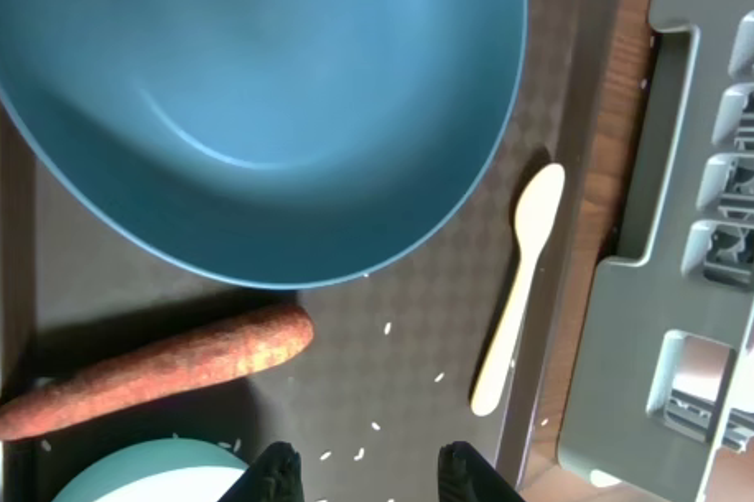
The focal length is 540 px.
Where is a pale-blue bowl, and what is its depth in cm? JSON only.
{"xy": [264, 117], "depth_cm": 23.0}
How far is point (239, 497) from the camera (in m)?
0.072
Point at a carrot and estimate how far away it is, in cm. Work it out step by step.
Position in the image: (226, 351)
Edge pixels: (137, 350), (152, 399)
Size in pixels = √((152 − 137)² + (399 − 350)²) = 51 px
True size ≈ 2.0 cm
Depth = focal length × true size / size in pixels = 540 × 2.0 / 51 = 21.2 cm
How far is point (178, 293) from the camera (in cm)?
23.0
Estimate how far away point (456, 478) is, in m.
0.077
